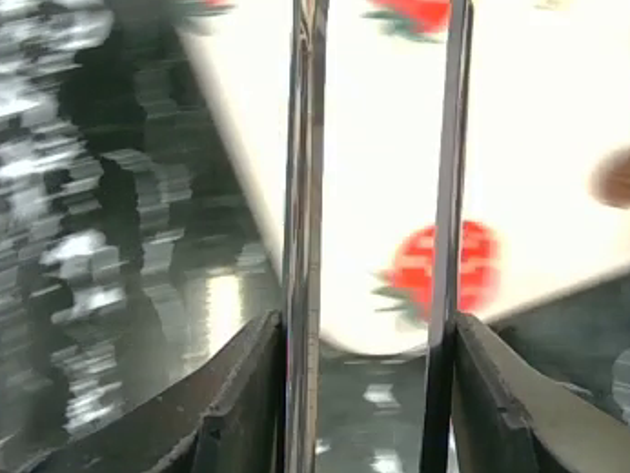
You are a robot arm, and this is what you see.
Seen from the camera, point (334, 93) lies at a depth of 13.2 in.
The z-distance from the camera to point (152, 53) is 14.1 in.
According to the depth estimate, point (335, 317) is 13.1 in from the camera.
